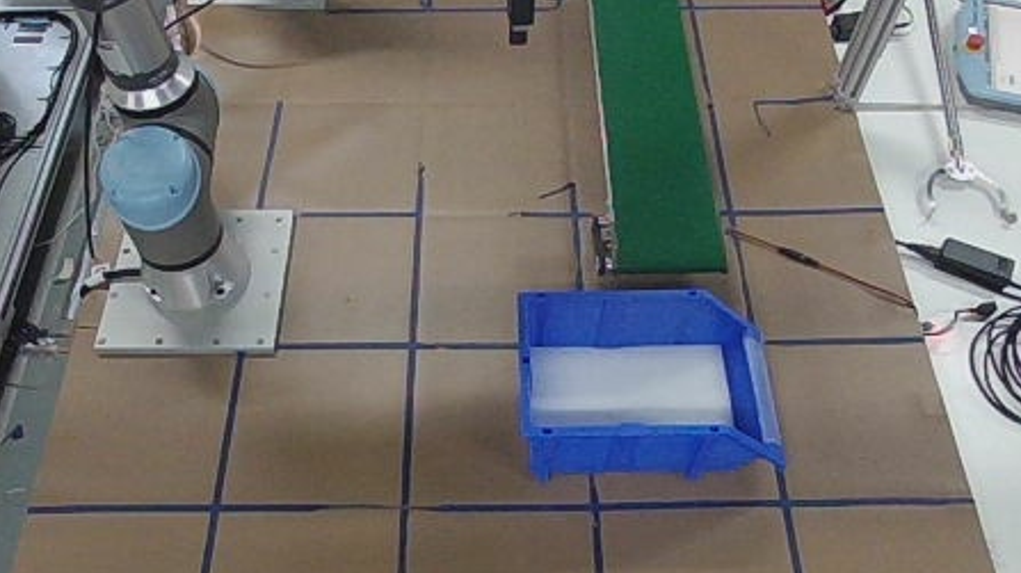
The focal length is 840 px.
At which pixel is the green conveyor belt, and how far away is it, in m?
(663, 208), 1.211 m
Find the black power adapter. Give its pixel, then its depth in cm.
(962, 259), 132.9 cm
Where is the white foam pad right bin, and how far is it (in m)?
(567, 384), 1.113 m
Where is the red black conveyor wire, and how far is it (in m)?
(791, 254), 1.256 m
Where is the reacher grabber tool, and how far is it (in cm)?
(958, 167), 142.7 cm
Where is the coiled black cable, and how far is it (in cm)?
(999, 352), 125.0 cm
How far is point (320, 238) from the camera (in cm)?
127.7
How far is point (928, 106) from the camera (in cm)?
151.0
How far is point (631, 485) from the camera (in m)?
1.075
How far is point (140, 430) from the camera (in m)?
1.118
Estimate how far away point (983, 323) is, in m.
1.274
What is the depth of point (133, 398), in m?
1.145
